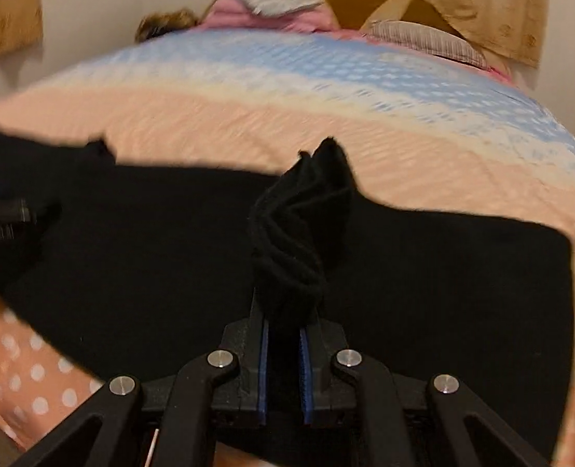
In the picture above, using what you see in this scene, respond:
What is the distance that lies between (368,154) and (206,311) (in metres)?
0.204

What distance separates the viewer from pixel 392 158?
10.99 inches

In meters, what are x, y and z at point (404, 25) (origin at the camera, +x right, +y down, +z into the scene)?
(0.573, -0.984, 1.226)

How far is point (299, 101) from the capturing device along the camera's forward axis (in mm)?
417

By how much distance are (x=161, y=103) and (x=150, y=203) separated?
26.7 centimetres

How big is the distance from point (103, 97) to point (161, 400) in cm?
52.5

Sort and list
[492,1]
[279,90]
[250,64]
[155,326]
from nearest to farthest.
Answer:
1. [155,326]
2. [279,90]
3. [250,64]
4. [492,1]

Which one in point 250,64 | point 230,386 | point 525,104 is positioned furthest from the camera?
point 525,104

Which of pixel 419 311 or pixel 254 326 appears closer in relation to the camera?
pixel 254 326

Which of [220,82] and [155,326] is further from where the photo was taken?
[220,82]

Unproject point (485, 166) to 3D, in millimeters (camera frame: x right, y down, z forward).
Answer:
(224, -71, 306)

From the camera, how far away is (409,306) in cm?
14.5

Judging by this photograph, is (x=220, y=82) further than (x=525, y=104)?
No

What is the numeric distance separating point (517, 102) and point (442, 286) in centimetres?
87.3

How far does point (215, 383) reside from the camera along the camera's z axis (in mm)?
70

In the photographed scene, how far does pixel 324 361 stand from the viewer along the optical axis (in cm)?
8.0

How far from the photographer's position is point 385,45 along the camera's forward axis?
1087 millimetres

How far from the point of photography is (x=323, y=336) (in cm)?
9.0

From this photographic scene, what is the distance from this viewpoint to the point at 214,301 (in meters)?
0.147

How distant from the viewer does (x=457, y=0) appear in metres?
1.158

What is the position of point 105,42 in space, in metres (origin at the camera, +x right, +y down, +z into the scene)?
(-1.114, -1.149, 1.461)

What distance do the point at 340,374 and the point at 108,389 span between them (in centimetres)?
5.7

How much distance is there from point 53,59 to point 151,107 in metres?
1.534
